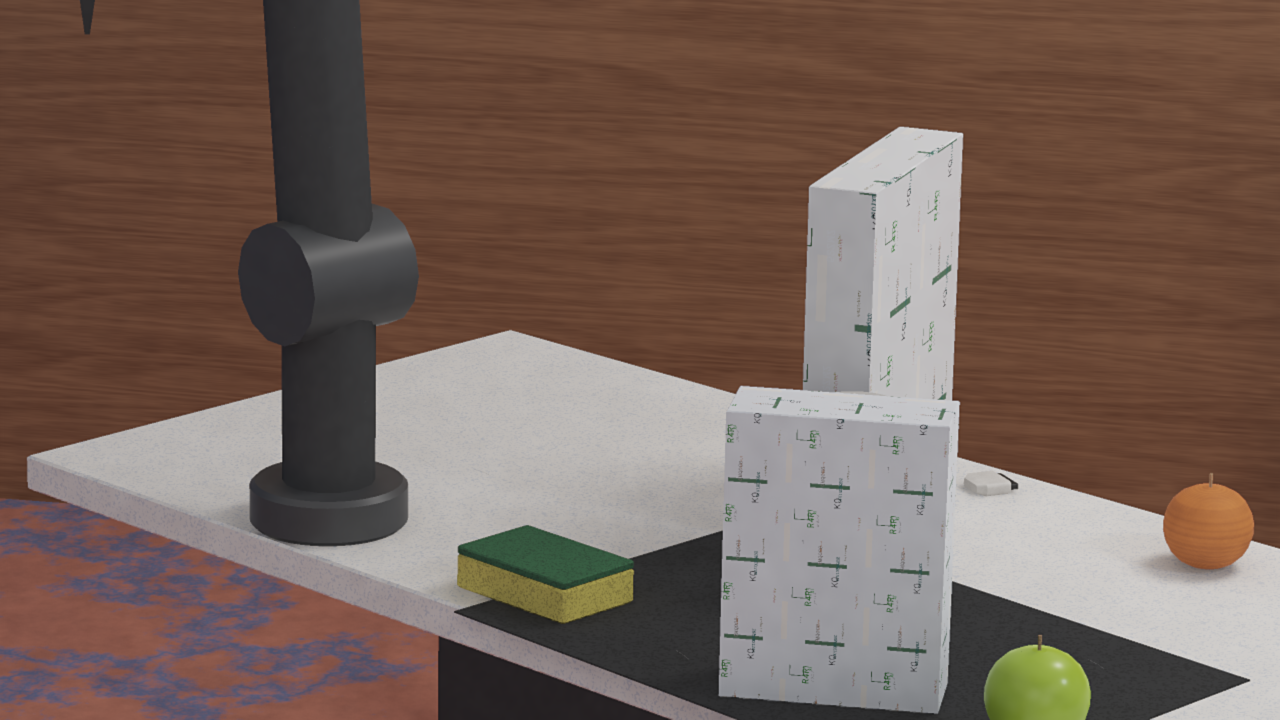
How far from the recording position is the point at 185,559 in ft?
18.680

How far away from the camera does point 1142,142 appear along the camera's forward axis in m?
5.504

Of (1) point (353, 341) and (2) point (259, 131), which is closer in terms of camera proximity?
(1) point (353, 341)

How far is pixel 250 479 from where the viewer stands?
10.616ft

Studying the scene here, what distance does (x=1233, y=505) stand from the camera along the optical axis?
119.95 inches

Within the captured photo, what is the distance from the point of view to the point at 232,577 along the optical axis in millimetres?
5626

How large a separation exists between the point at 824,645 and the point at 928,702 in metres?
0.079

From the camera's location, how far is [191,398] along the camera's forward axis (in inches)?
230.01

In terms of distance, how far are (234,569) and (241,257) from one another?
8.596 feet

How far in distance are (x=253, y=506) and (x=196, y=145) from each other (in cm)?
268.1

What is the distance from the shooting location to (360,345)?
10.083 ft

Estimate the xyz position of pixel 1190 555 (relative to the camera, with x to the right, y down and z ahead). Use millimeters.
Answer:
(407, 144, 3050)

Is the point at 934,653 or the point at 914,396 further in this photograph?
the point at 914,396

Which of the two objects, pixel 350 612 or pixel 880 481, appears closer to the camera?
pixel 880 481

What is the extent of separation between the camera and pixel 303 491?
309.7 centimetres

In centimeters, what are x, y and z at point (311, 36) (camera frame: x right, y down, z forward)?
(-24.0, -23.6, 301.0)

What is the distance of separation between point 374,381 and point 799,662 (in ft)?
1.597

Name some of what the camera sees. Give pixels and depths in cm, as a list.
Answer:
- sponge (545, 574): 293.1 cm
